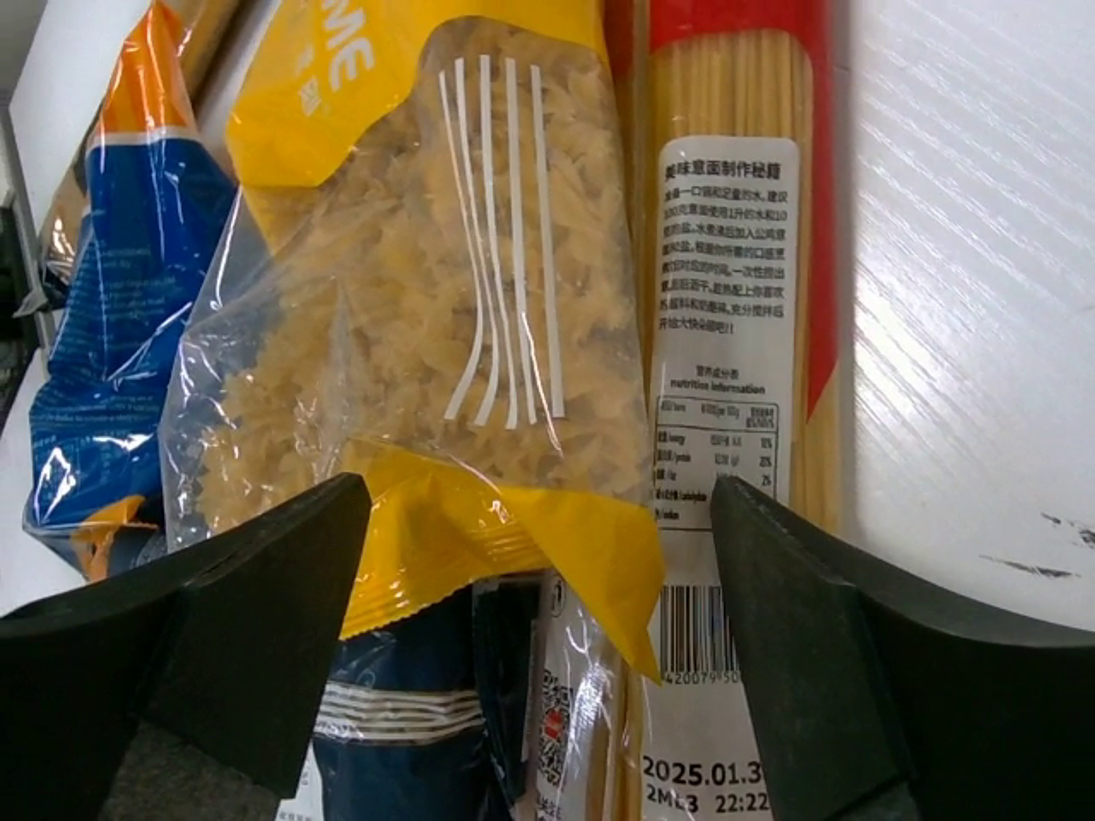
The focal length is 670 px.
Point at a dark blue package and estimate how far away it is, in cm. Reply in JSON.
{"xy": [161, 195], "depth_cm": 29.3}
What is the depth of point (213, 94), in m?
0.39
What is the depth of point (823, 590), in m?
0.08
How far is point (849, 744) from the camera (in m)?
0.08
